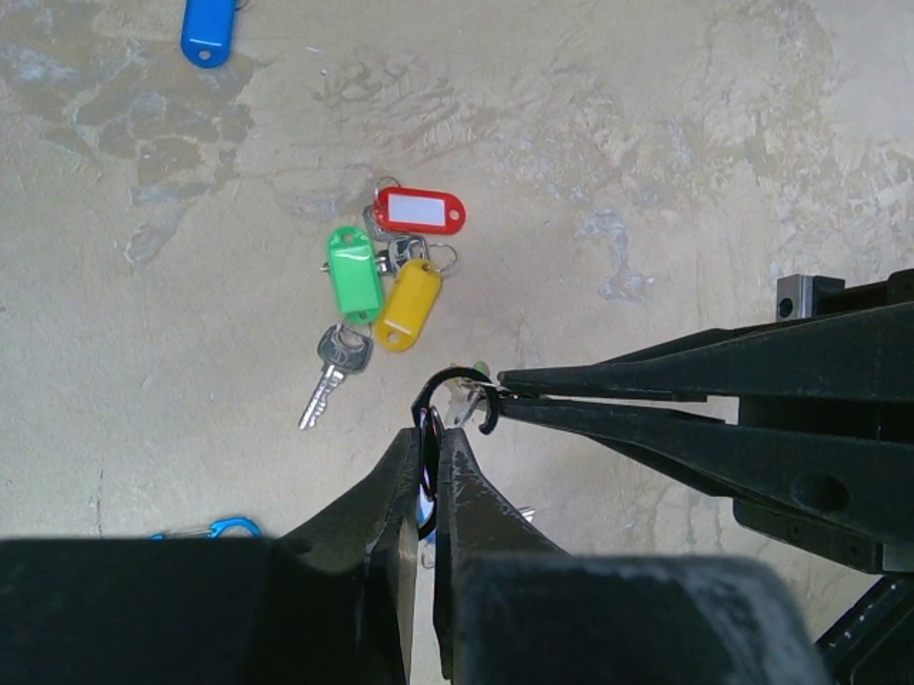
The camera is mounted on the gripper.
If I tell a helper to swap the red tag at pixel (404, 210) with the blue-tagged key at pixel (207, 29), in which direction would they carry the blue-tagged key at pixel (207, 29) across the image, left or right?
Answer:
right
A vertical line sweeps across the photo from left to right. Which does it reach last, the blue-tagged key at pixel (207, 29) or the yellow tag at pixel (397, 327)?
Answer:
the yellow tag
